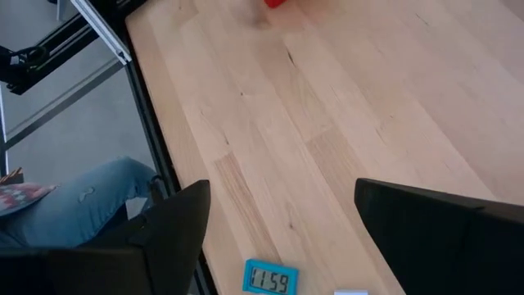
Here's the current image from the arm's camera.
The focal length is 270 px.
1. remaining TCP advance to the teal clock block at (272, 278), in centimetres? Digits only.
14.1
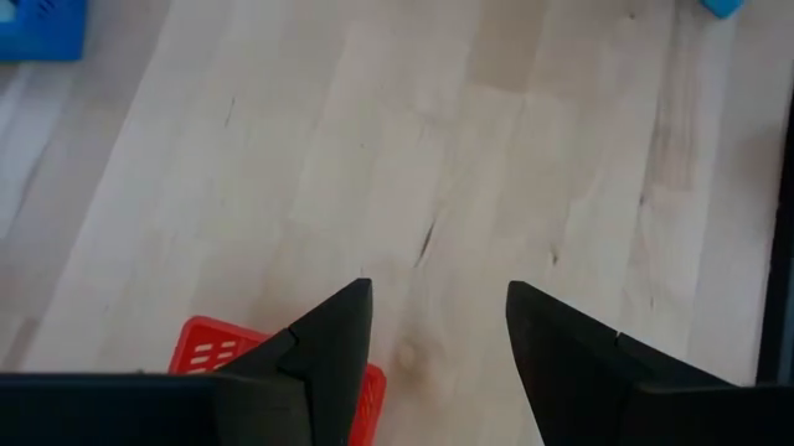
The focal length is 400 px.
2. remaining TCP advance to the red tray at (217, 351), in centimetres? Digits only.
10.1
